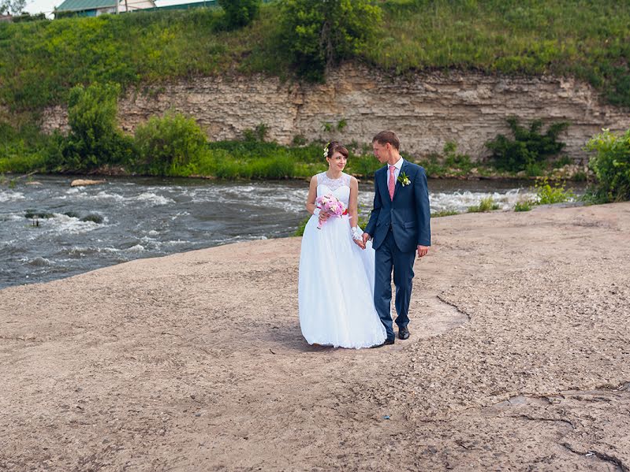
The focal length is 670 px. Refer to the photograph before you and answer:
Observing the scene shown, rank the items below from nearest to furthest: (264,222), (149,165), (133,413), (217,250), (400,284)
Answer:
1. (133,413)
2. (400,284)
3. (217,250)
4. (264,222)
5. (149,165)

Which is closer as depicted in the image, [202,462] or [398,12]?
[202,462]

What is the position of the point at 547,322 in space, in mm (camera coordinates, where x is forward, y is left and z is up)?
(6574, -2266, -845)

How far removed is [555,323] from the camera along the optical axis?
6524 mm

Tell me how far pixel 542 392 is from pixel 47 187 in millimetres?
26061

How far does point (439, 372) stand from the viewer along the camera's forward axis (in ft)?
17.2

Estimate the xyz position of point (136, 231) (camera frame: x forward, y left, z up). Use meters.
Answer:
(18.10, 4.84, 0.13)

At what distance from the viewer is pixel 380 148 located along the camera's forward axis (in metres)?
6.24

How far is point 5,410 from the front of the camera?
5021 mm

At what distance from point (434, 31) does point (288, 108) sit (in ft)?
33.1

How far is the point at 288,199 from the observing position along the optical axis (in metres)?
24.8

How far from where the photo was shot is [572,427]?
4194 millimetres

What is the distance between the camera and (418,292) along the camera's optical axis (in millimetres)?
8455

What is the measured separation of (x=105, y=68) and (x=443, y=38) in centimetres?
2230

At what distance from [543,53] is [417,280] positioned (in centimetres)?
3255

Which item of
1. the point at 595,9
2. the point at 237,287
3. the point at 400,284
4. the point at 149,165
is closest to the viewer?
the point at 400,284

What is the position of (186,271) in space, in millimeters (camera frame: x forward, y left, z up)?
(10792, 2077, -573)

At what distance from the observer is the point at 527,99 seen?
122 feet

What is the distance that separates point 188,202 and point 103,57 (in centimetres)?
2715

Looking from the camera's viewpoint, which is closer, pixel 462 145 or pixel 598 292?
pixel 598 292

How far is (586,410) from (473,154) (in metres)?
34.4

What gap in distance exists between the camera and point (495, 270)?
947cm

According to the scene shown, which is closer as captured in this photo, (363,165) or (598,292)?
(598,292)
